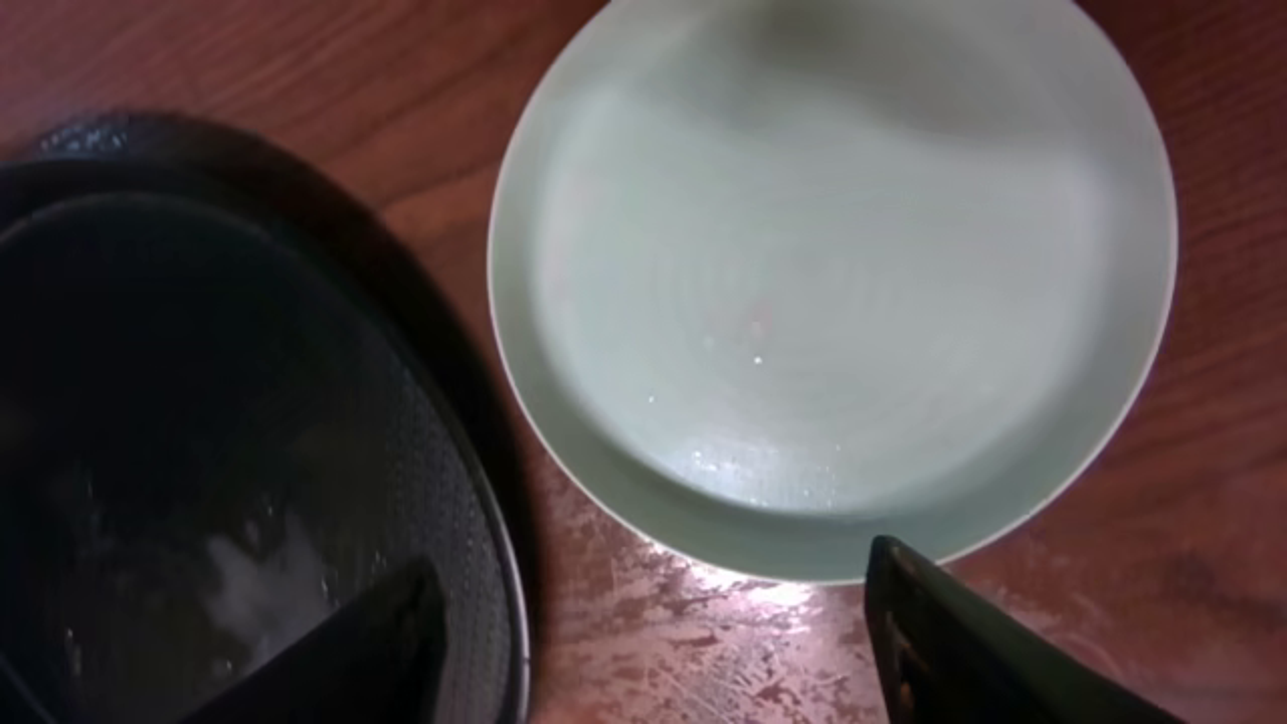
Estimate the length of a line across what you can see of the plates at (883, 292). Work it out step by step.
Real size ≈ 19.0 cm
Opposite edges: (491, 292), (1171, 292)
Apparent size = 1171 − 491 = 680 px
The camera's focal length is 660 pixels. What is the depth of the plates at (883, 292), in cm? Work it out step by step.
Depth = focal length × real size ÷ apparent size = 660 × 19.0 ÷ 680 = 18.4 cm
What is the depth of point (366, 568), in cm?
27.7
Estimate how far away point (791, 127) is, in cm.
19.7
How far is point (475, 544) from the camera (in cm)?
26.1
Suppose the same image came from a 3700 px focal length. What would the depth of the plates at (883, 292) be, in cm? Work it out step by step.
Depth = focal length × real size ÷ apparent size = 3700 × 19.0 ÷ 680 = 103.4 cm
